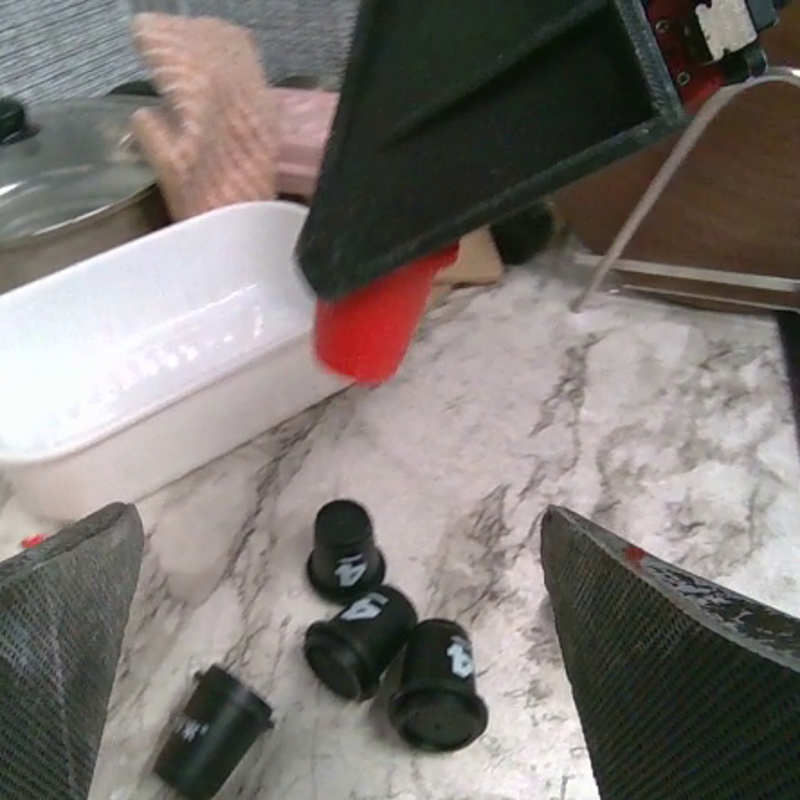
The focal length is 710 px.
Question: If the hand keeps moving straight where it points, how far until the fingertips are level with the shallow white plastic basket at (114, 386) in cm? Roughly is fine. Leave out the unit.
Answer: 23

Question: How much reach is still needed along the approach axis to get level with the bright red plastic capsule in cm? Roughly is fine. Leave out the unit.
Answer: 5

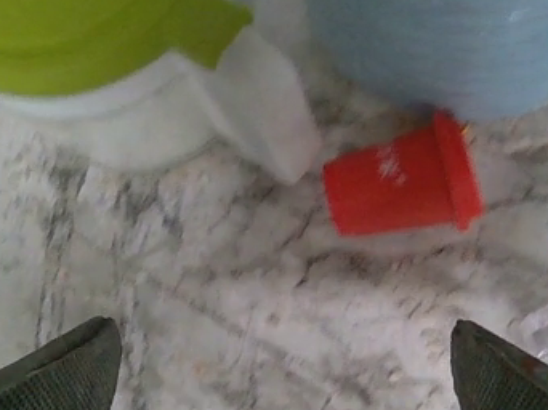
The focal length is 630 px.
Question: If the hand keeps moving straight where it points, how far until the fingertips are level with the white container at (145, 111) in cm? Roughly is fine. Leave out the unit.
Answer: 5

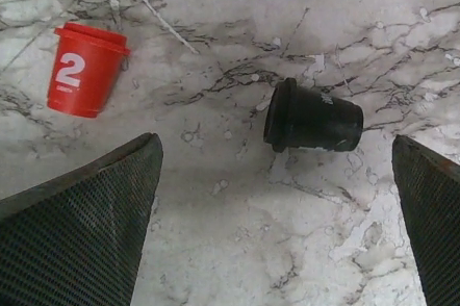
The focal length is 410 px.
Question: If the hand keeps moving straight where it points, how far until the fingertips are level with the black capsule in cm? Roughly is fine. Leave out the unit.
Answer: 3

